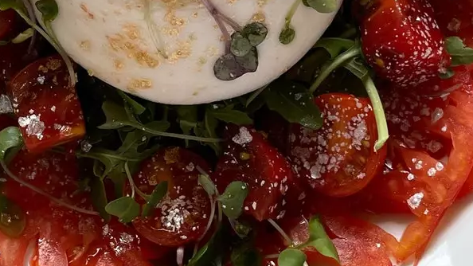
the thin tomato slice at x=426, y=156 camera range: 14.8 inches
